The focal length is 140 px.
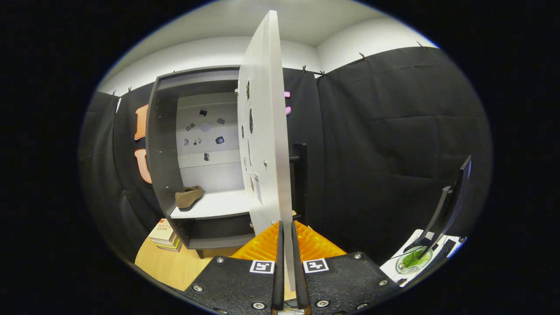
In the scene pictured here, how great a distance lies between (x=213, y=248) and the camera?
449 millimetres

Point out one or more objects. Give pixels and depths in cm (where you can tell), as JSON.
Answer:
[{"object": "dark tilted screen", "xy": [450, 205]}, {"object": "black handle", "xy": [300, 175]}, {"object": "brown shoe", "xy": [189, 196], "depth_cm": 48.3}, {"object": "wooden table", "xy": [174, 263]}, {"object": "dark shoe cabinet", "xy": [162, 145], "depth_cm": 43.5}, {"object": "green dish", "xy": [411, 261]}]

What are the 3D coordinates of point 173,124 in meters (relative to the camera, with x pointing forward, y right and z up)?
(0.546, -0.565, 0.230)

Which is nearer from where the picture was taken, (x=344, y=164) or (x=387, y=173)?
(x=387, y=173)

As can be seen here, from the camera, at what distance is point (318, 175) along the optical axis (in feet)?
3.83

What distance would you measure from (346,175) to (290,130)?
1.942 ft

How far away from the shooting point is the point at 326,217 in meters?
1.27

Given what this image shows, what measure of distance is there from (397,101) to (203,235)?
134.1 centimetres

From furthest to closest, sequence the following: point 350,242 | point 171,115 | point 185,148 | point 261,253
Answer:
point 350,242 > point 185,148 > point 171,115 > point 261,253

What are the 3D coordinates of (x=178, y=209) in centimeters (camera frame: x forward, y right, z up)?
(45.3, -44.1, -22.2)

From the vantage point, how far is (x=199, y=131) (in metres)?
0.66

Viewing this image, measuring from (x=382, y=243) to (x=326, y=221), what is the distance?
25.18 inches

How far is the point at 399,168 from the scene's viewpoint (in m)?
0.66

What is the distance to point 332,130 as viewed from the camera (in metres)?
1.10

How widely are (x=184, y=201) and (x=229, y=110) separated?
58.3 centimetres

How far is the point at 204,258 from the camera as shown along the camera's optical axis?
1.513ft

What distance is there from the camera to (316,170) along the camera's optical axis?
3.793 ft

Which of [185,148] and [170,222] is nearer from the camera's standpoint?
[170,222]
